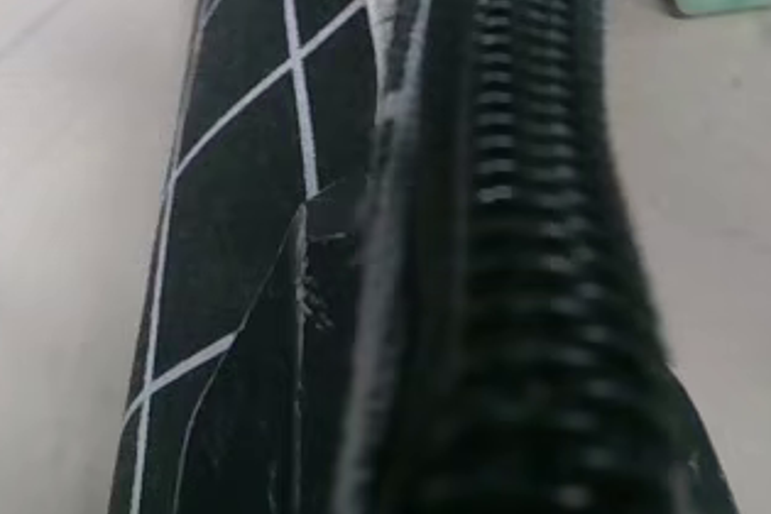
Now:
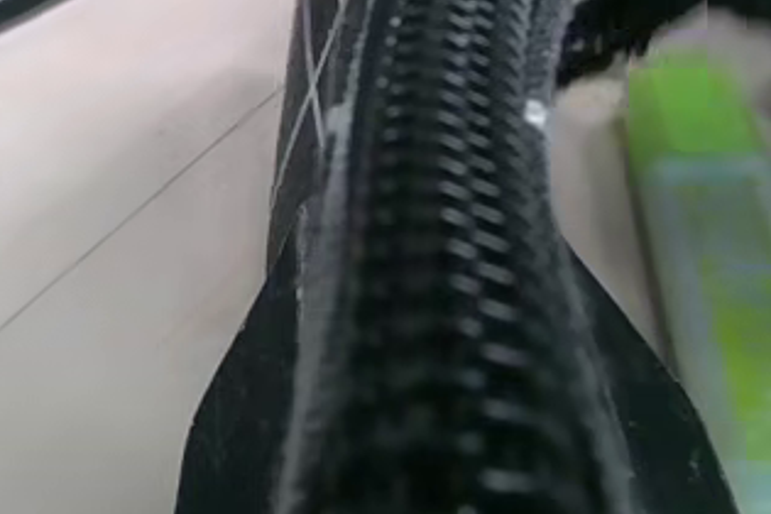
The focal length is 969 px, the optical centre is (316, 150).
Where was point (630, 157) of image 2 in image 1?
out of view
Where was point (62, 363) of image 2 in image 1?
out of view
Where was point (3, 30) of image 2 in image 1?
out of view
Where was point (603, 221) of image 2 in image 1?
out of view
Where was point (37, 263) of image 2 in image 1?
out of view
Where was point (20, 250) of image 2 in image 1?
out of view
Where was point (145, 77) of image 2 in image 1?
out of view
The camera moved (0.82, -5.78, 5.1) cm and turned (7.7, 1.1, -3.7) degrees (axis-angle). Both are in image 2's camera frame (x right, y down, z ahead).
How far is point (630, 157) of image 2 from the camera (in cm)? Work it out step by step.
Match in image 1: out of view, so can't triangulate
Depth: about 20.6 cm
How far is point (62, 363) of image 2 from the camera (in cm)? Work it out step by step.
Match in image 1: out of view, so can't triangulate
Depth: about 20.4 cm
